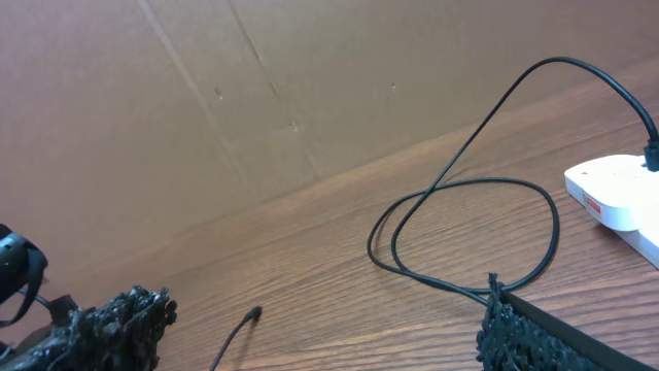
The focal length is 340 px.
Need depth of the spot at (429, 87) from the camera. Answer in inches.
approximately 22 in
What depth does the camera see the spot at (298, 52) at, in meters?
approximately 0.56 m
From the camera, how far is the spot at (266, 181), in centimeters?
approximately 68 cm
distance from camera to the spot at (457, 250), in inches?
approximately 14 in
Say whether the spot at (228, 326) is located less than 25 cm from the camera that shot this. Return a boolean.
false
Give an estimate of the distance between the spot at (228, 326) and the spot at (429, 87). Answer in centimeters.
approximately 47 cm
